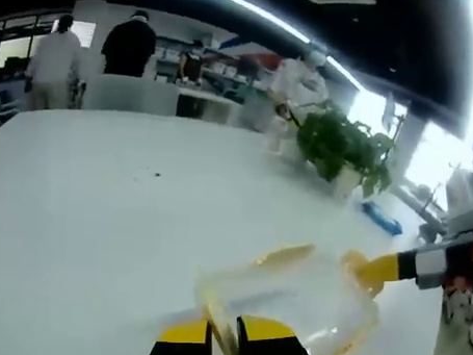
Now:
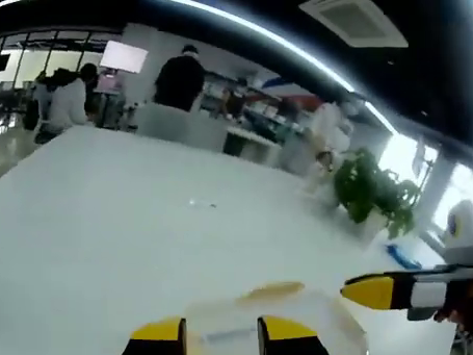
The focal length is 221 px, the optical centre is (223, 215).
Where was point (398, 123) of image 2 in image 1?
[365, 80]
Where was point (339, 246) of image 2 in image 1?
[309, 208]
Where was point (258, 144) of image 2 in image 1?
[218, 104]
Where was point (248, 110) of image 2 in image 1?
[207, 72]
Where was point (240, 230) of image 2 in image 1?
[190, 203]
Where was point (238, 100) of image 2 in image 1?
[195, 63]
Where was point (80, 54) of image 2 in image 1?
[29, 39]
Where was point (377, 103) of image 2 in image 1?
[342, 60]
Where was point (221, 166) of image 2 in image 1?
[173, 130]
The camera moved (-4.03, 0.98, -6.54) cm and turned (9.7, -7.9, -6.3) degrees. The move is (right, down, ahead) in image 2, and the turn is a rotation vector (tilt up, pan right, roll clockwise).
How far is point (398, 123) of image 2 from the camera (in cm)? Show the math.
Same point in image 1: (365, 80)
Lens distortion: too large to triangulate
Depth by eye ~ 346.3 cm
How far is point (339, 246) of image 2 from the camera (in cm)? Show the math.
Same point in image 1: (309, 208)
Lens distortion: too large to triangulate
Depth by eye ~ 53.8 cm
